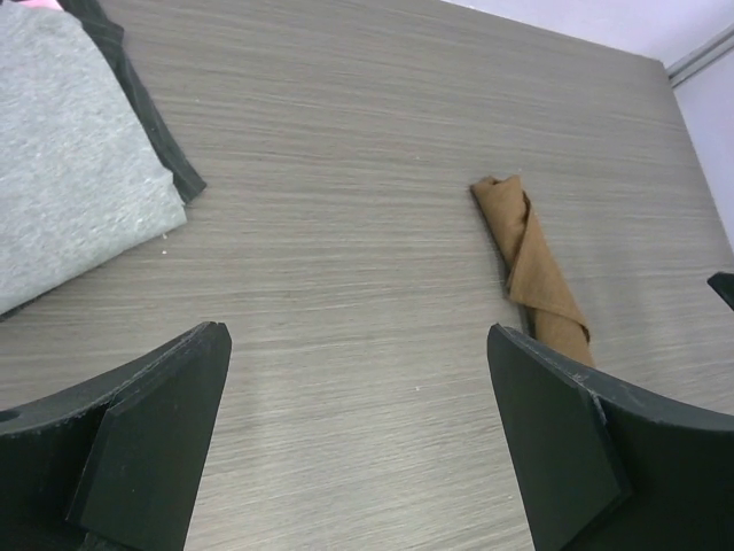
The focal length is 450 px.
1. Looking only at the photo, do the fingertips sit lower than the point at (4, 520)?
No.
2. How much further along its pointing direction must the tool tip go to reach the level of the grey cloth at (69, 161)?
20.2 cm.
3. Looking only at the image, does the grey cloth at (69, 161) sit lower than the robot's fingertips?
No.
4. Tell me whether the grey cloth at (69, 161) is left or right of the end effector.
Left.
